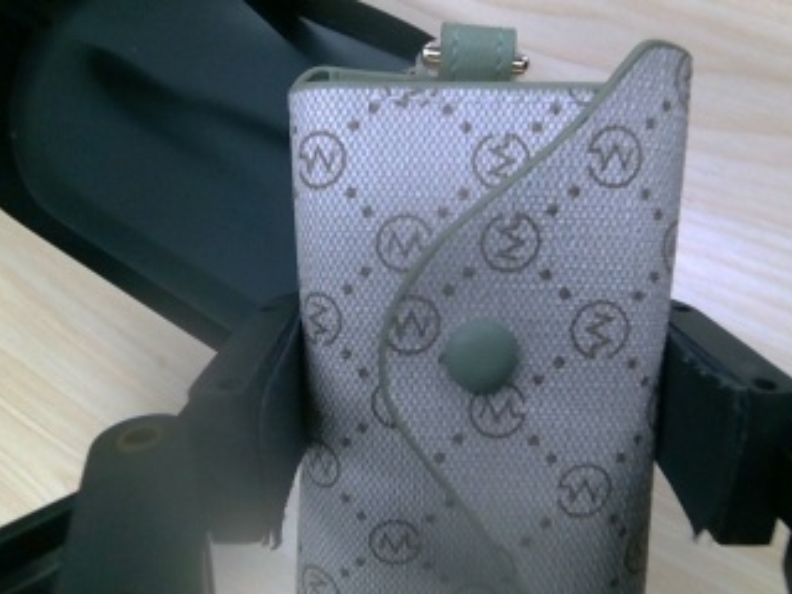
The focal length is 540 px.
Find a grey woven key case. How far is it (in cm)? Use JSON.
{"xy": [491, 335], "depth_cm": 7.6}
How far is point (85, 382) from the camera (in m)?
0.272
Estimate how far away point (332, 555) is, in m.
0.086
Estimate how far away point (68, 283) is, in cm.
27.9
